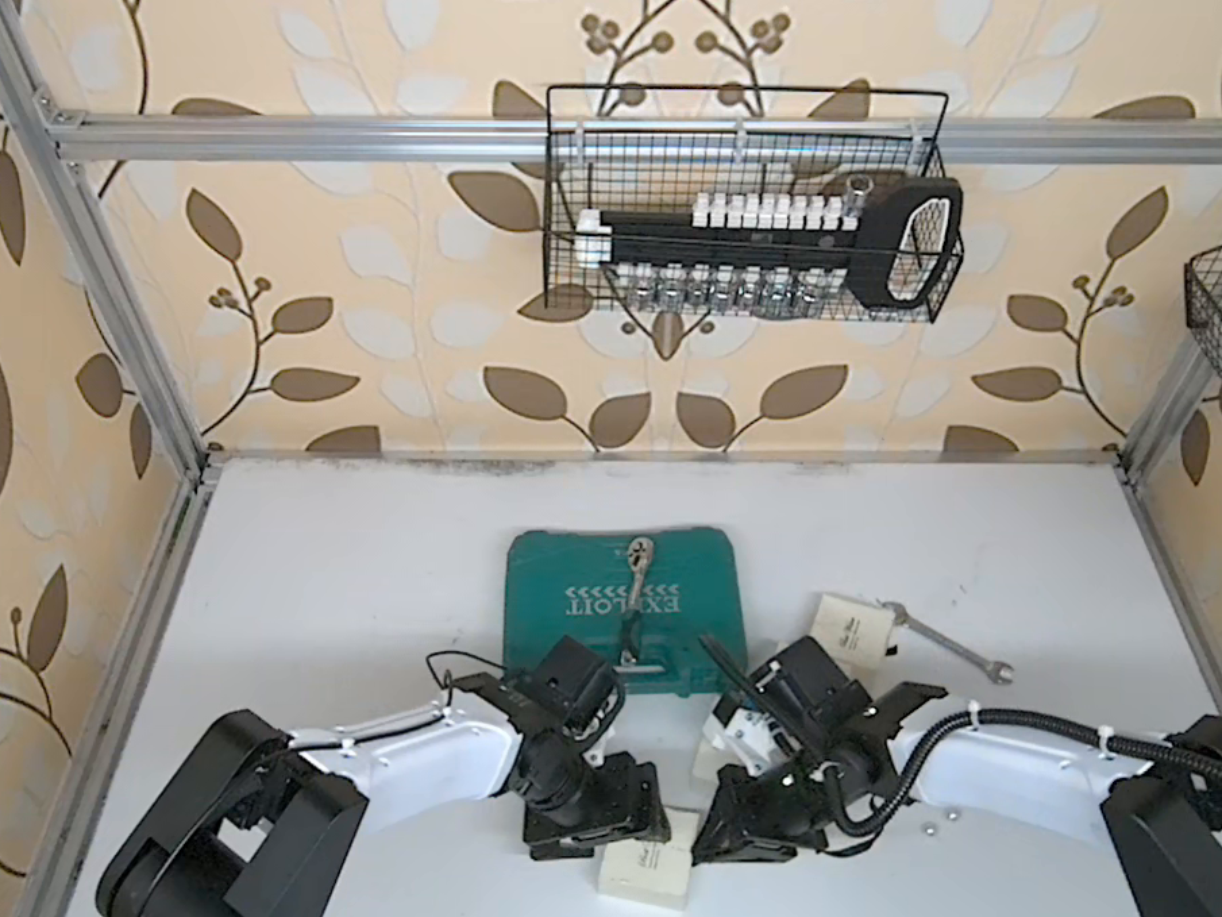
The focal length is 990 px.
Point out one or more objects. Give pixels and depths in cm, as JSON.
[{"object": "silver wrench on case", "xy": [639, 554], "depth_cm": 104.7}, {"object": "silver open-end wrench", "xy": [999, 670], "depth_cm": 102.9}]
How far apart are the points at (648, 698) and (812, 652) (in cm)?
27.1
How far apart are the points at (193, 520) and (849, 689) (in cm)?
82.4
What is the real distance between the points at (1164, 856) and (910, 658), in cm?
57.2
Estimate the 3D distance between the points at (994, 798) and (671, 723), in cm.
42.6
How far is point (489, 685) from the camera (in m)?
0.709
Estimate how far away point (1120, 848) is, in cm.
49.3
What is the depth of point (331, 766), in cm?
52.2
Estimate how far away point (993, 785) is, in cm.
59.2
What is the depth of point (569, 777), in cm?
77.8
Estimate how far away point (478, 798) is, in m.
0.651
